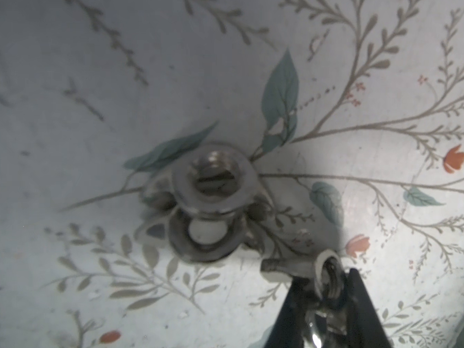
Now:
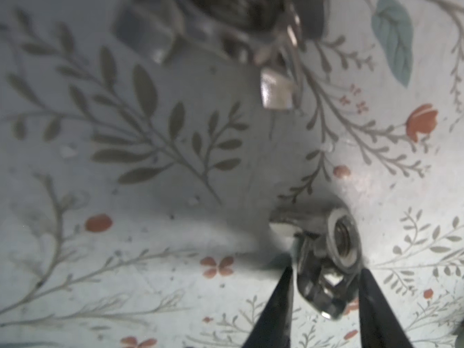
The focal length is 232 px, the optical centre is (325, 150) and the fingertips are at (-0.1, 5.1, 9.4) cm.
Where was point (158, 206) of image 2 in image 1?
[156, 321]
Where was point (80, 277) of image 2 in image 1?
out of view
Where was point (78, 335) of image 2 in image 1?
out of view
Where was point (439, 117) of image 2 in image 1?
[371, 240]
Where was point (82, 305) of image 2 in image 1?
out of view
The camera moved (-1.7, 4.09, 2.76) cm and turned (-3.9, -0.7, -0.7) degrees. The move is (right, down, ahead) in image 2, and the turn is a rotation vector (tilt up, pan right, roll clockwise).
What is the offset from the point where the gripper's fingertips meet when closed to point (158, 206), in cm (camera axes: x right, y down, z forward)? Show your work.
Same point in image 1: (156, 321)
Lens distortion: small, but non-square pixels can throw off triangulation
Depth by eye ≈ 7.0 cm
Right of the camera = (x - centre x) × depth / focal length = (158 - 325) × 7.0 / 232 = -5.0 cm
Down from the camera = (y - centre y) × depth / focal length = (206 - 150) × 7.0 / 232 = 1.7 cm
Offset = (right, down, depth) - fingertips = (-5.0, 1.7, 7.0) - (-0.1, 5.1, 9.4) = (-4.9, -3.4, -2.4) cm
If I closed now, would that point be between the fingertips? no
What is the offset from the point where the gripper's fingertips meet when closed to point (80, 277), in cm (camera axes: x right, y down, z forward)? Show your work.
Same point in image 1: out of view, so can't triangulate
Depth by eye ≈ 7.6 cm
Right of the camera ≈ -8.1 cm
Down from the camera ≈ 3.9 cm
Offset = (right, down, depth) - fingertips = (-8.1, 3.9, 7.6) - (-0.1, 5.1, 9.4) = (-8.0, -1.2, -1.8) cm
If I closed now, would that point be between the fingertips? no
